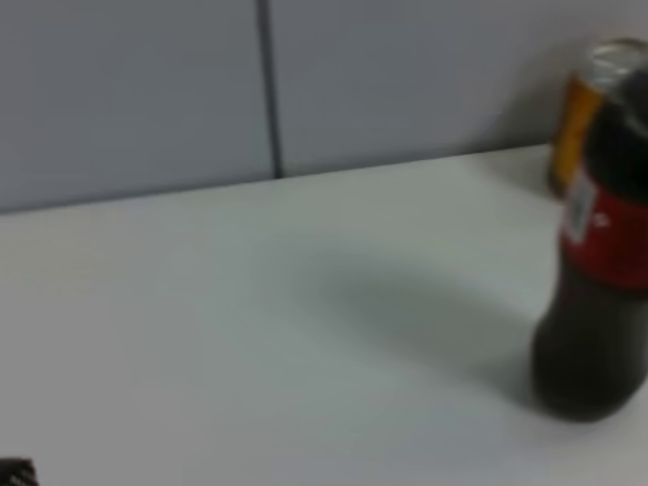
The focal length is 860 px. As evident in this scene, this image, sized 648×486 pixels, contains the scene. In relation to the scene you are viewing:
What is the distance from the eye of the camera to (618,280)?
13.14 inches

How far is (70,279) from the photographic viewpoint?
485mm

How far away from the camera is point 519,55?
1.743ft

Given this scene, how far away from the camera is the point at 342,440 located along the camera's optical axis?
0.409 metres

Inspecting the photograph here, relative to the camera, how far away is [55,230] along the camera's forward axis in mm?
512

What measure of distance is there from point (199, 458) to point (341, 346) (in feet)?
0.306

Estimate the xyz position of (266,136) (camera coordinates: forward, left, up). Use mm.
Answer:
(539, 35, 65)

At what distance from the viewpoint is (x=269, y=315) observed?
46.6 cm

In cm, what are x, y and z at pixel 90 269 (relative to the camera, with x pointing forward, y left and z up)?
(49.0, 12.9, -1.5)

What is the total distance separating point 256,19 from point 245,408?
0.209 meters

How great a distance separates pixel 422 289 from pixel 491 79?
150 mm

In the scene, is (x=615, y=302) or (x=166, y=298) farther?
(x=166, y=298)

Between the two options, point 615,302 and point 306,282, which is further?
point 306,282

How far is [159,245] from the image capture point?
0.505 metres

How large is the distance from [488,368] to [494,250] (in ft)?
0.286

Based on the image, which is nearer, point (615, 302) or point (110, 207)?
point (615, 302)

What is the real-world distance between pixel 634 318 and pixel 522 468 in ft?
0.304

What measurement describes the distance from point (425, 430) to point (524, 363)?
0.068 metres

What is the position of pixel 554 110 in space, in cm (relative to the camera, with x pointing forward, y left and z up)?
(56.8, -15.1, 8.7)

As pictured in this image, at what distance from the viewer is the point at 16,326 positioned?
1.509 feet

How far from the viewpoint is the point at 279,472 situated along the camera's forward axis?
1.304 ft
